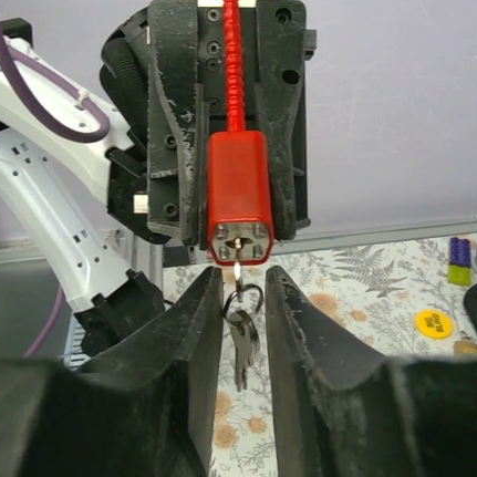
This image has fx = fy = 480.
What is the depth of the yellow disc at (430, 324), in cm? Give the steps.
Real span ≈ 5.0 cm
Edges: (416, 324), (453, 324)
Span in pixels = 453 - 416 = 37 px
Distance = focal length × real span / span in pixels = 480 × 5.0 / 37 = 64.9 cm
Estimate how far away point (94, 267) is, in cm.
48.7
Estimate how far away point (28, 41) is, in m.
0.44
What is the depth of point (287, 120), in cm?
18.1
